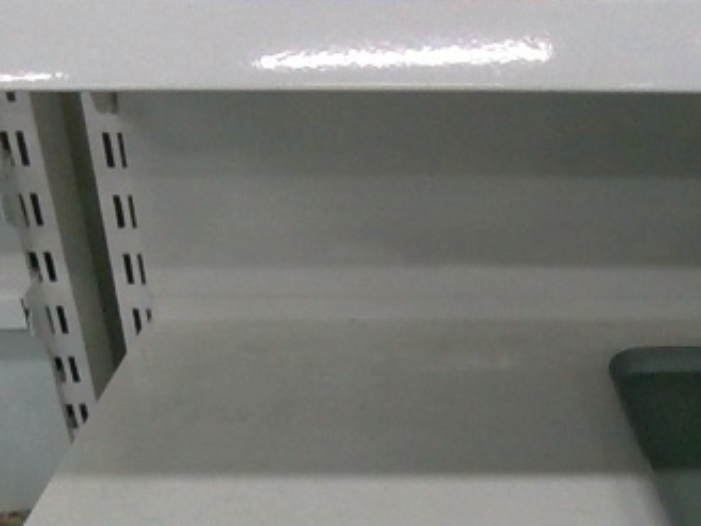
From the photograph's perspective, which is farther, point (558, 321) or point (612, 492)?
point (558, 321)

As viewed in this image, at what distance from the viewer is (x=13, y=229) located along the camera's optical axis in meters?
0.68

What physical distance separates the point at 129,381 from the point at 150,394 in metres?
0.03

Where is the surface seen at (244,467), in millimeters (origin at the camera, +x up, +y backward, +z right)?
(-127, -531, -65)

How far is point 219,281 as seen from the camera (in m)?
0.70

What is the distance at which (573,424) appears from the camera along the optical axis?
55.2 cm

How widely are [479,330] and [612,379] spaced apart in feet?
0.39

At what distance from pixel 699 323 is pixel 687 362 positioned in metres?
0.07

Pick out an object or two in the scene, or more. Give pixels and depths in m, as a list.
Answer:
- shelf (366, 488): 0.505 m

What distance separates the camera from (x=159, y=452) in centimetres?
55.1

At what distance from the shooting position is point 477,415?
57.0 cm

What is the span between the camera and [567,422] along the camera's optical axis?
0.56m

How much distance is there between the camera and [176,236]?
684mm

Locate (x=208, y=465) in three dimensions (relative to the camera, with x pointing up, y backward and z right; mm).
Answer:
(-126, -536, -88)

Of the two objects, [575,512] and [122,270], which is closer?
[575,512]

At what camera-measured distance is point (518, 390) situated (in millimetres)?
595

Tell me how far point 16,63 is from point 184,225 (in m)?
0.40

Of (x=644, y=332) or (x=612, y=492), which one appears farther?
(x=644, y=332)
